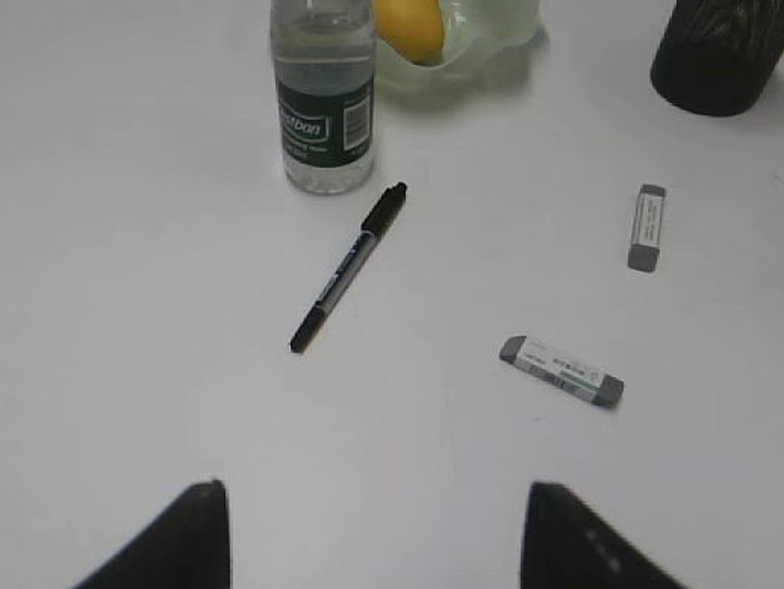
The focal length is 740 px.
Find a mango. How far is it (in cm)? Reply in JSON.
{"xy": [410, 28], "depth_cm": 51.5}
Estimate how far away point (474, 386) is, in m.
0.40
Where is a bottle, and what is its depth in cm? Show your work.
Location: (323, 106)
Endpoints: (277, 97), (374, 97)
Span in pixels = 374 - 277 = 97 px
Actual span ~ 5.6 cm
Depth = focal length * actual span / span in pixels = 740 * 5.6 / 97 = 42.7 cm
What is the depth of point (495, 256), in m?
0.45
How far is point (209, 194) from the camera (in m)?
0.48
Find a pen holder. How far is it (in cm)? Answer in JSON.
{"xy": [728, 52], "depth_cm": 48.8}
